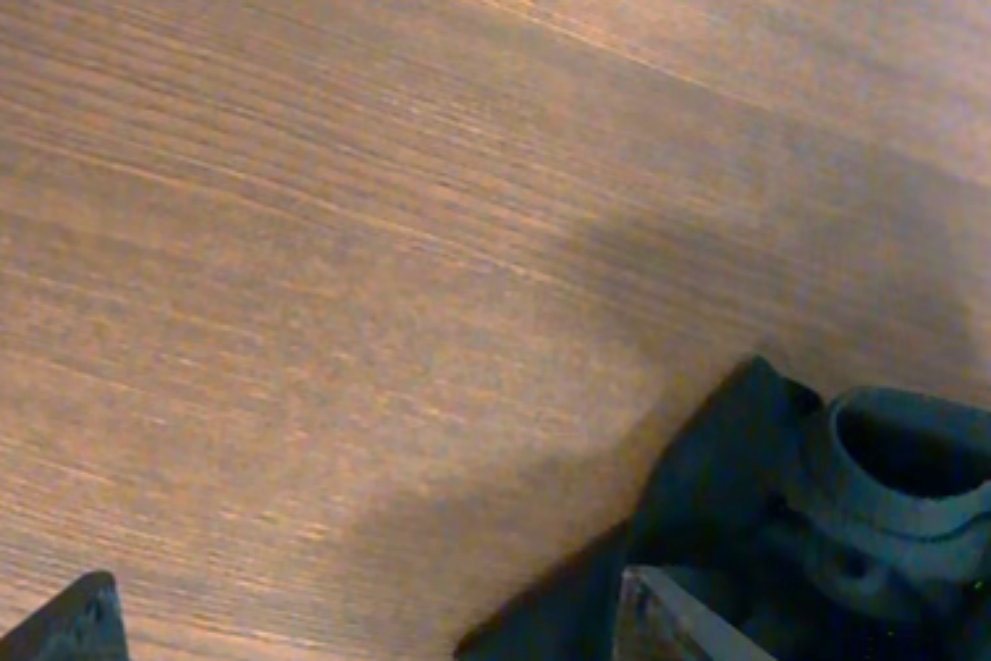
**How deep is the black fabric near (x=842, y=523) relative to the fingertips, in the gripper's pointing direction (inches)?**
Approx. 6 inches

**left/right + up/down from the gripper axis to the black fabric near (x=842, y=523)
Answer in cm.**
16 centimetres to the right; 12 centimetres down

